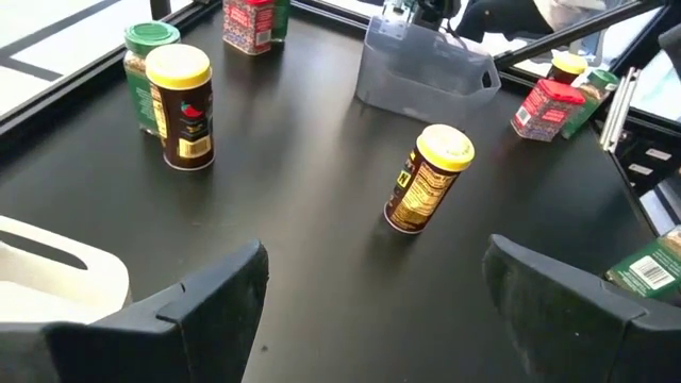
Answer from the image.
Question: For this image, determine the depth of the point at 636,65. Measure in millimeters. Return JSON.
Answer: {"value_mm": 616}

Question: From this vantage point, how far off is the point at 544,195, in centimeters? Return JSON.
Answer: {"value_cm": 53.3}

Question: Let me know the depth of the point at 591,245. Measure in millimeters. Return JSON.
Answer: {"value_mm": 474}

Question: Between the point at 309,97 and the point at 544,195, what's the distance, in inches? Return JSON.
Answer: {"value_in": 16.1}

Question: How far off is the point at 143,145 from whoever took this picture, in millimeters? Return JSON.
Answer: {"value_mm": 420}

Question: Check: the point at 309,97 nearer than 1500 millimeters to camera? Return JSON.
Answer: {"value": true}

